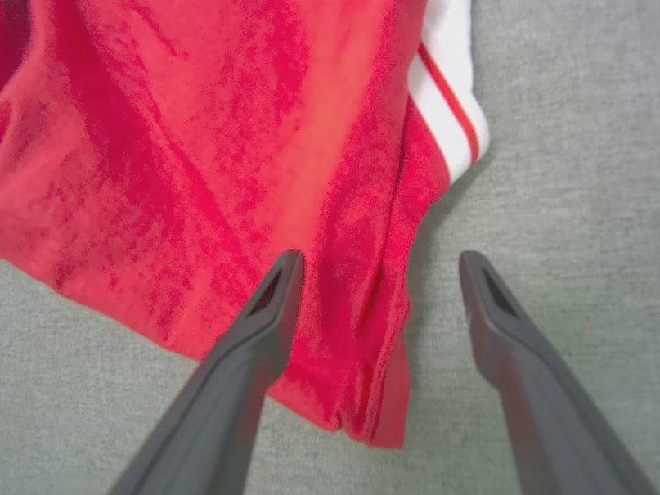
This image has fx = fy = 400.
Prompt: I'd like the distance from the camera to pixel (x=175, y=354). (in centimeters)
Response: 16.3cm

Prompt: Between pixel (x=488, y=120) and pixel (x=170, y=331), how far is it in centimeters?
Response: 14.2cm

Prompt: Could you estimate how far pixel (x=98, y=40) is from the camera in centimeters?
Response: 17.8cm

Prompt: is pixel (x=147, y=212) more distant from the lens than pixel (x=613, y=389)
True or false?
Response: true

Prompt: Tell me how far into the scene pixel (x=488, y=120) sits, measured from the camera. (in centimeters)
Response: 13.5cm

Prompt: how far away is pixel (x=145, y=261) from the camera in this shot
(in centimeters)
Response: 16.5cm

